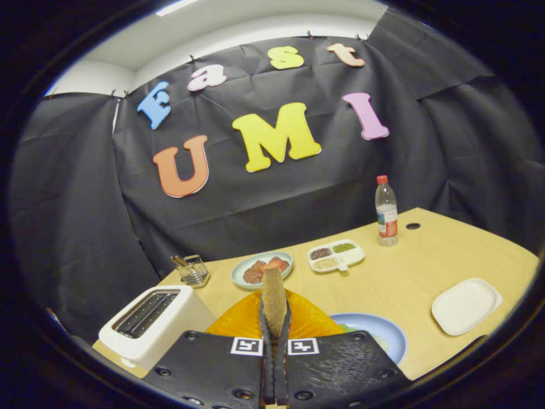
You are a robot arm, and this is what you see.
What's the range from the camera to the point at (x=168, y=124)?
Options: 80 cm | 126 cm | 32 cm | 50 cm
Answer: 80 cm
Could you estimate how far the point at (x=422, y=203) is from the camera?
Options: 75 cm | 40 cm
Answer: 75 cm
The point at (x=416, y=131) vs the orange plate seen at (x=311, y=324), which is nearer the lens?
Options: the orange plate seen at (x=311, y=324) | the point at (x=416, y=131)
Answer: the orange plate seen at (x=311, y=324)
